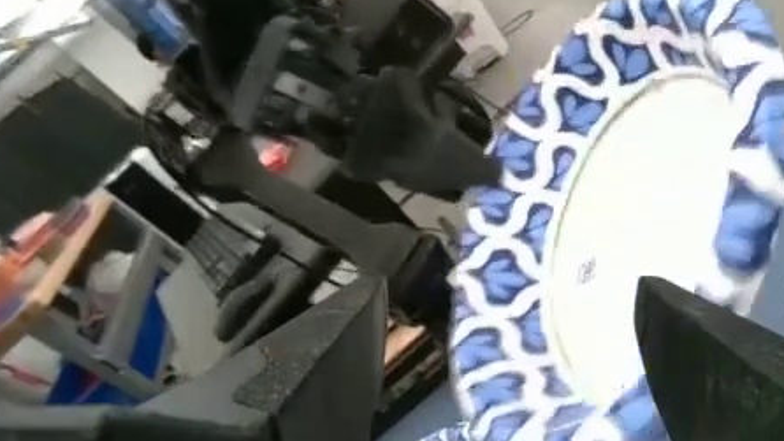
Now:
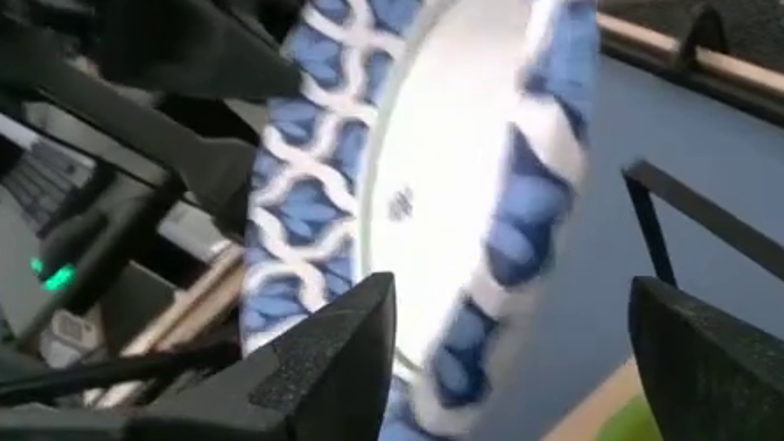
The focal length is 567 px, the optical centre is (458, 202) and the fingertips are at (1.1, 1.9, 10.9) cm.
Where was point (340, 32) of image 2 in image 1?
[535, 133]
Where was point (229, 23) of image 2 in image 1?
[446, 127]
